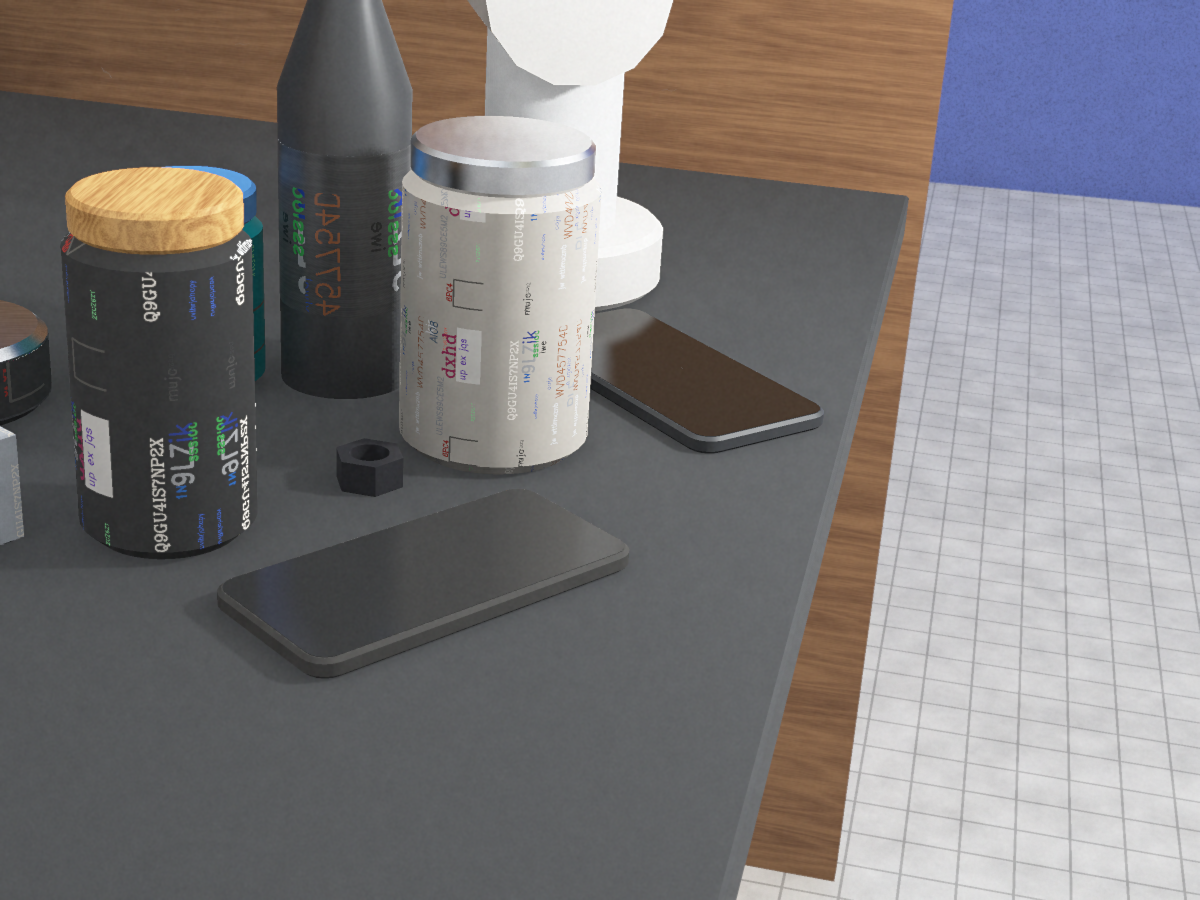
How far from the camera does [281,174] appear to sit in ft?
2.67

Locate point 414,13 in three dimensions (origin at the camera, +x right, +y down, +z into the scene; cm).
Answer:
(-13.2, -31.1, 129.8)

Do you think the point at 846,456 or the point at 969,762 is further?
the point at 969,762

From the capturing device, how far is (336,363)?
834mm

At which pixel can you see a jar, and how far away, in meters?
(498, 292), 0.736 meters

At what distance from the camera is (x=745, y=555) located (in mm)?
721

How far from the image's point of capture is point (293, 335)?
0.84 meters

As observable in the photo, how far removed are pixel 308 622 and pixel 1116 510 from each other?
172.4 cm

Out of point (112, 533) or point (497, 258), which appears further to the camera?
point (497, 258)

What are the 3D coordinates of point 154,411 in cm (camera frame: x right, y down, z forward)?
(-16.1, -1.4, 65.9)

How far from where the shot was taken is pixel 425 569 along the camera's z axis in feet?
2.22

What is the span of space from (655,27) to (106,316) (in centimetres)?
37.8

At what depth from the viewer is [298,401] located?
836mm

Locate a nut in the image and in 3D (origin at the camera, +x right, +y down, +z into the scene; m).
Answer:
(369, 467), at (-0.094, 0.007, 0.744)

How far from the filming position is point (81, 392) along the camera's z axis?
667 mm

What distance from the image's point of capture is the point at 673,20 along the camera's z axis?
49.55 inches

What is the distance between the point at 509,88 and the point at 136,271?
0.35m

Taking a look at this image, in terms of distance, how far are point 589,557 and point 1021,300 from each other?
7.623 feet
